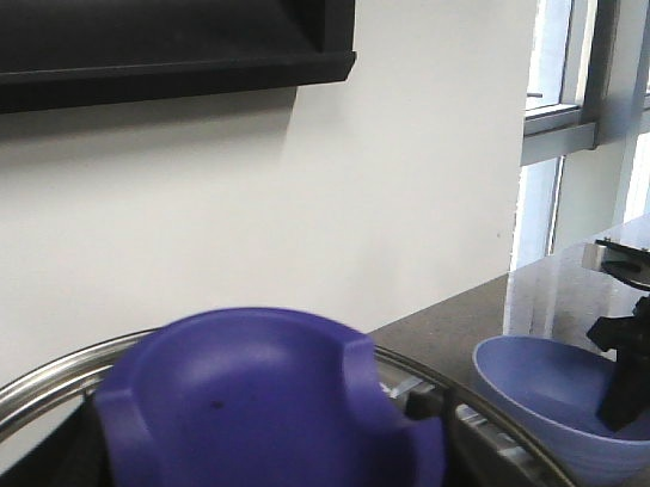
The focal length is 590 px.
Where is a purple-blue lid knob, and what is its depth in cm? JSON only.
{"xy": [269, 419], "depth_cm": 11.0}
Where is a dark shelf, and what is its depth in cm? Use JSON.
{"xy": [114, 47], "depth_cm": 38.3}
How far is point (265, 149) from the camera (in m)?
0.53
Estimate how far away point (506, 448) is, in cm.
8.9
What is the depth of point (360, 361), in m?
0.11
